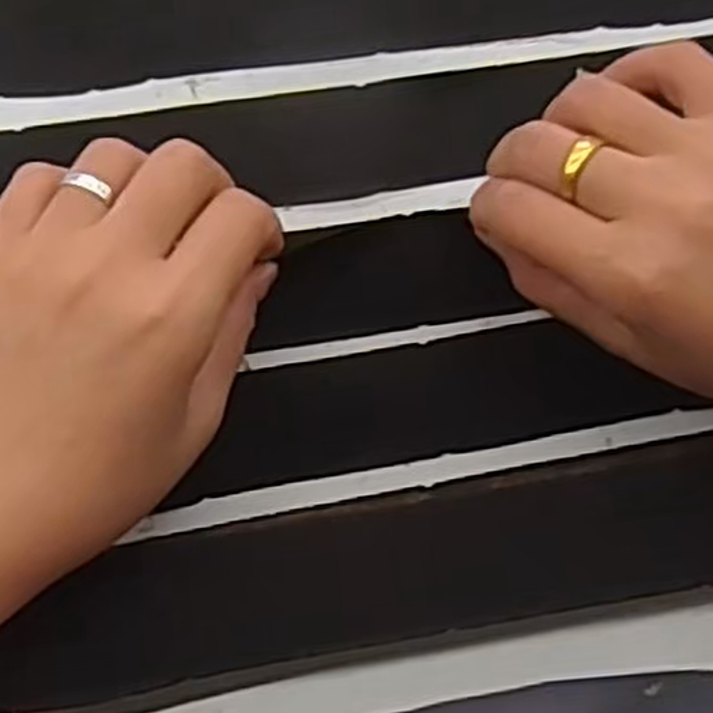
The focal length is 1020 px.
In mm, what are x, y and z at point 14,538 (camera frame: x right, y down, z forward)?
(-81, 43, 245)

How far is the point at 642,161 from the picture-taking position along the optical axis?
0.870ft

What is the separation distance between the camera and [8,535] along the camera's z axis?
24.4 cm

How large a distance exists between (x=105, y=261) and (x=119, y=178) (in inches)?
1.04

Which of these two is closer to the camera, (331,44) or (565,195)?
(565,195)

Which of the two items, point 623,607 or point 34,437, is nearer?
point 34,437

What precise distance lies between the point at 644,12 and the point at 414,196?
4.01 inches

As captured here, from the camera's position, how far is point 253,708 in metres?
0.314

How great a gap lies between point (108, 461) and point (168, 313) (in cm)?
3.8

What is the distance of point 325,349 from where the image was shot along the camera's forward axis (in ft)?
1.055

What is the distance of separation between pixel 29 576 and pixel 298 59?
17.9 centimetres

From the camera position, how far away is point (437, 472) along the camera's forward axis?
322mm

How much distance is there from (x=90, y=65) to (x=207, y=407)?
0.120 m

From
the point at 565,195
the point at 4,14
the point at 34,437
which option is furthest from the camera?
the point at 4,14

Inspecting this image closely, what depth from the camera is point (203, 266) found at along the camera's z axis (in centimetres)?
25.5

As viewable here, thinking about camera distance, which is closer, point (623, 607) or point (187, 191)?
point (187, 191)

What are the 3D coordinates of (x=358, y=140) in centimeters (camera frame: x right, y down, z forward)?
(0.1, -6.9, 32.3)

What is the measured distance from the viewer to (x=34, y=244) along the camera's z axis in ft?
0.844

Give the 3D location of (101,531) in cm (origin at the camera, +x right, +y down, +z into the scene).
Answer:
(-6.4, 4.4, 26.0)

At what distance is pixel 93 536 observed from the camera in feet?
0.851

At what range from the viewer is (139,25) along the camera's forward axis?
0.314m

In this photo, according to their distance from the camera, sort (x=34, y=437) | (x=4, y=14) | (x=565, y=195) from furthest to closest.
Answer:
(x=4, y=14) > (x=565, y=195) > (x=34, y=437)

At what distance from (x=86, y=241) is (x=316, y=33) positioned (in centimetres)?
11.9
